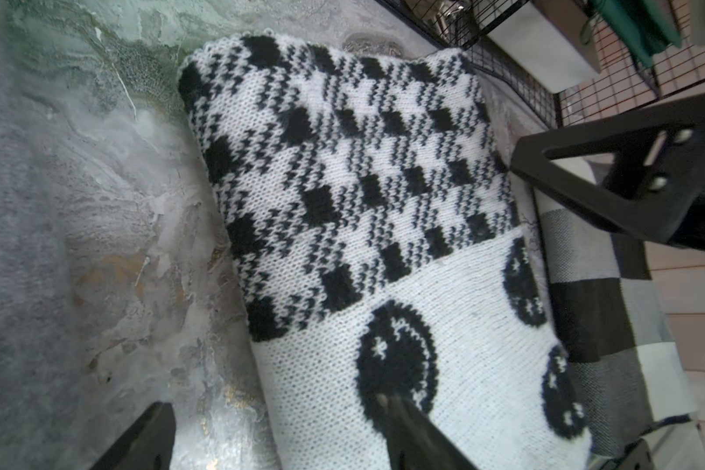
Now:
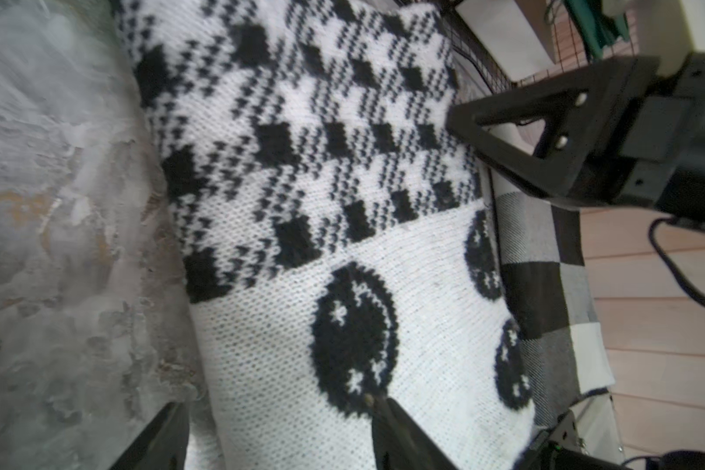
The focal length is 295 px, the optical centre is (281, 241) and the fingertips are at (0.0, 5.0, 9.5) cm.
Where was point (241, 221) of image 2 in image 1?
[293, 274]
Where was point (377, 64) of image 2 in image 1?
[407, 112]
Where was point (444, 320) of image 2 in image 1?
[484, 349]
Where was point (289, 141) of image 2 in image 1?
[331, 201]
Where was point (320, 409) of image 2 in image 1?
[367, 435]
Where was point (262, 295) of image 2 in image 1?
[313, 336]
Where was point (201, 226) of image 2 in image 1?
[261, 279]
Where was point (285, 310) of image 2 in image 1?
[333, 348]
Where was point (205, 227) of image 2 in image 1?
[264, 280]
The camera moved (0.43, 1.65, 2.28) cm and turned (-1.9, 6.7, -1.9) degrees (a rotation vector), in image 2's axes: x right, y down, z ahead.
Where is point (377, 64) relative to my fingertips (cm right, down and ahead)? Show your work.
In image 1: (407, 112)
Lens distortion: small
Without the rotation = (407, 112) rotated by (1.9, -6.7, 1.9) degrees = (374, 110)
Shift in y = 110 − 64 = 46 px
Pixels from centre = 110 − 241 = -131 px
Depth = (focal length × move down − pixels from centre × move ahead) / shift = (295 × 1.65 − (-131) × 2.28) / 46 = (486.75 − (-298.68)) / 46 = 785.43 / 46 = 17.1 cm
Right of the camera ≈ 5.6 cm
Down from the camera ≈ -9.7 cm
Offset = (right, down, depth) − fingertips = (5.6, -9.7, 17.1) − (0.0, 5.0, 9.5) = (5.6, -14.7, 7.6) cm
Between the fingers? no
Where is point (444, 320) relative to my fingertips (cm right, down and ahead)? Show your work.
In image 1: (484, 349)
Lens distortion: small, but non-square pixels can throw off triangulation
Estimated depth ≈ 17.9 cm
Right of the camera ≈ 9.9 cm
Down from the camera ≈ 4.5 cm
Offset = (right, down, depth) − fingertips = (9.9, 4.5, 17.9) − (0.0, 5.0, 9.5) = (9.9, -0.5, 8.4) cm
Between the fingers? no
